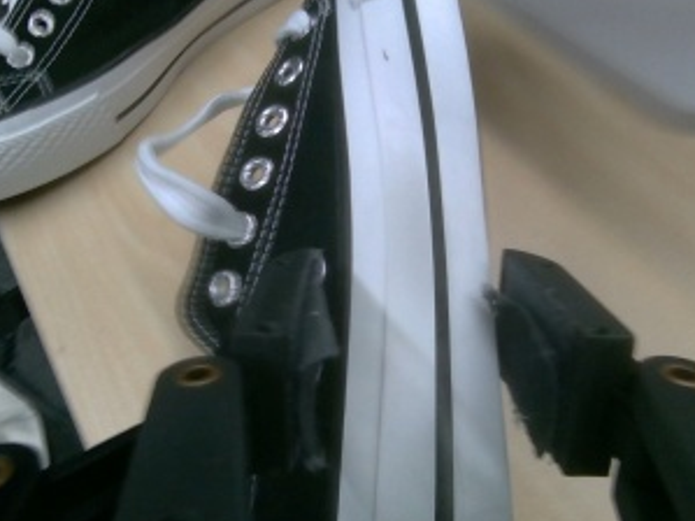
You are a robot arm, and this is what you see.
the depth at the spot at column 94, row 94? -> 22.1 cm
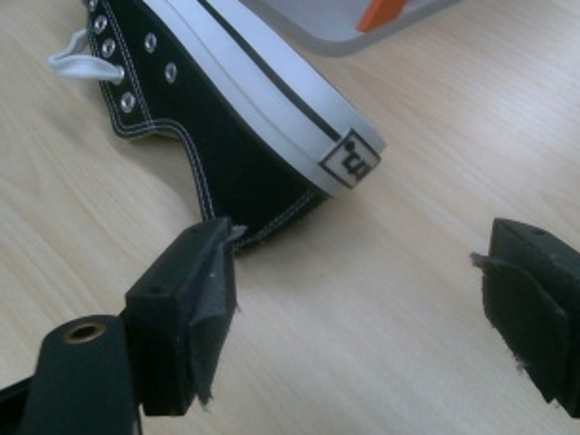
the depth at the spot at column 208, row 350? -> 8.0 cm
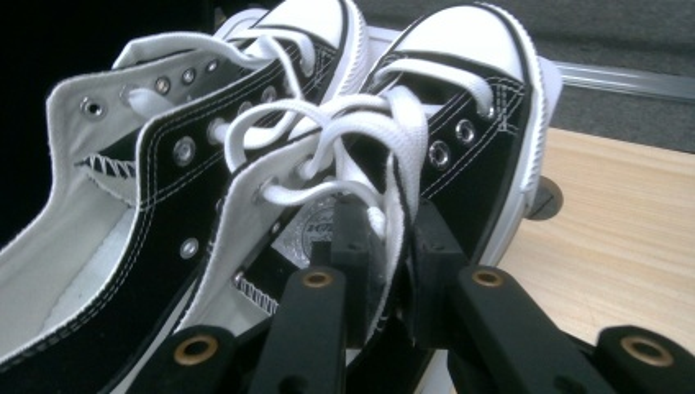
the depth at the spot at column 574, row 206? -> 32.2 cm
